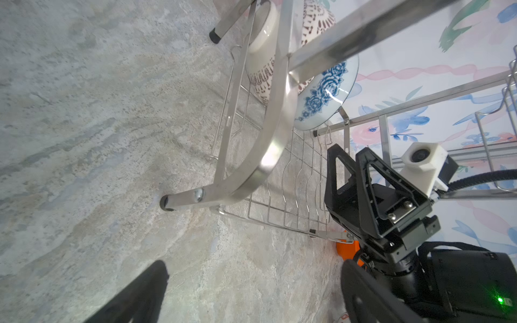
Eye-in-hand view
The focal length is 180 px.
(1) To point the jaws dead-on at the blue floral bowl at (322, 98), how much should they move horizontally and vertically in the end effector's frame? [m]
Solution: right by 0.078 m, then up by 0.058 m
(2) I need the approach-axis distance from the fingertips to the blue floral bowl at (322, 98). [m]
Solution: 0.157 m
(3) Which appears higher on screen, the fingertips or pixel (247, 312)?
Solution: the fingertips
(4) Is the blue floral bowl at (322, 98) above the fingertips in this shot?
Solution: yes
